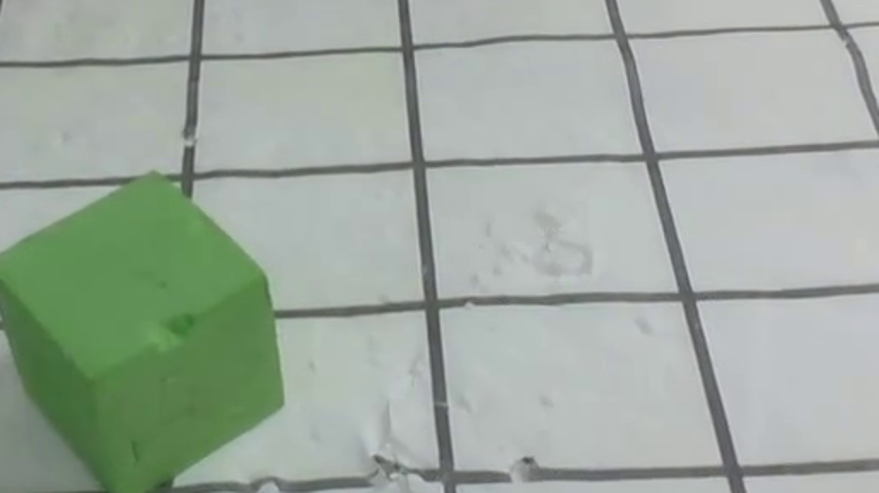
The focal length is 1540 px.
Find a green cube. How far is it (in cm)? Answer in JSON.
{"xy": [130, 289], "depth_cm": 24.8}
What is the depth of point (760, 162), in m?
0.314
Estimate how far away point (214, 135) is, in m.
0.329
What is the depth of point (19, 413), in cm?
27.7
